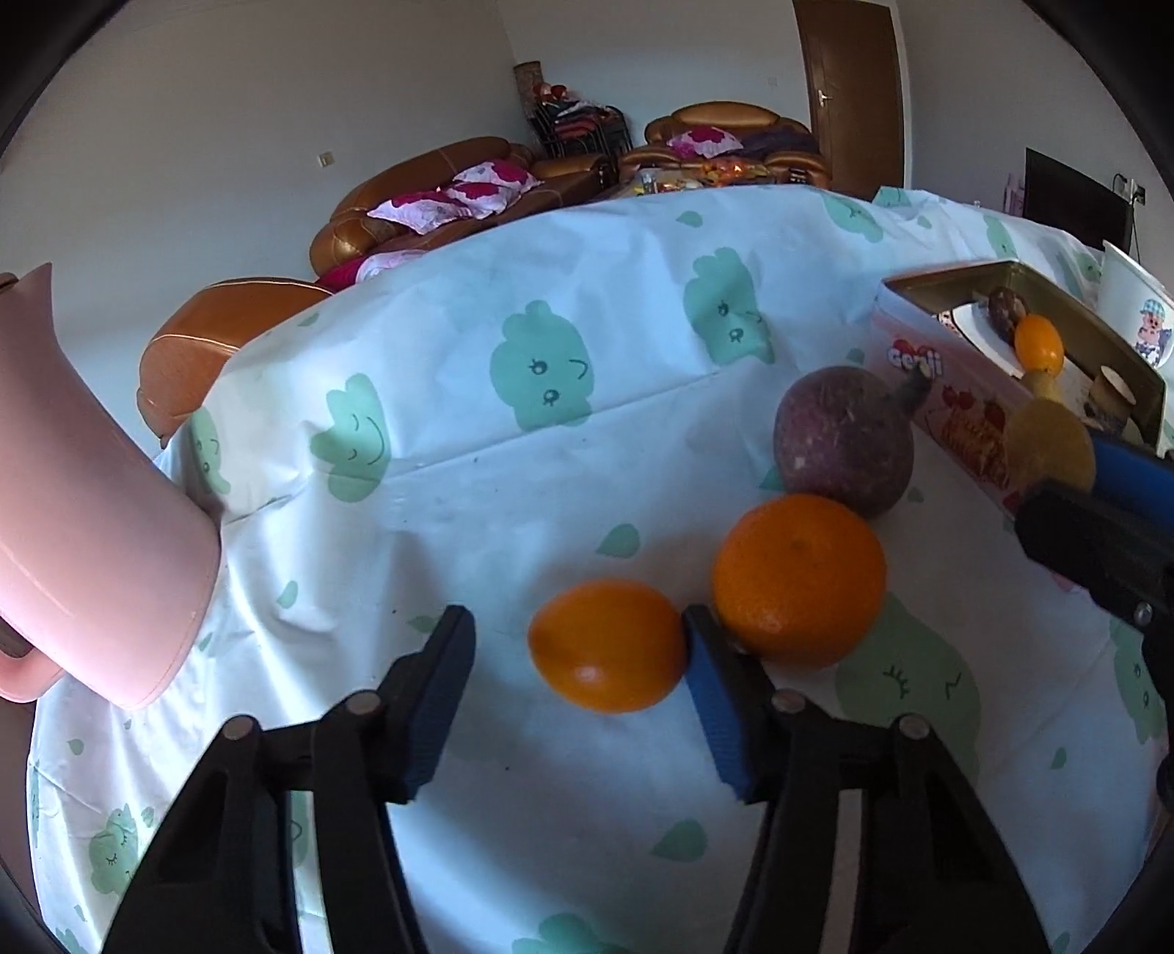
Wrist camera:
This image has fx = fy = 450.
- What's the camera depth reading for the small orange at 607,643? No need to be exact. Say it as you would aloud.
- ten centimetres
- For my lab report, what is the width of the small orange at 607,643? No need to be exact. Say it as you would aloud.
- four centimetres
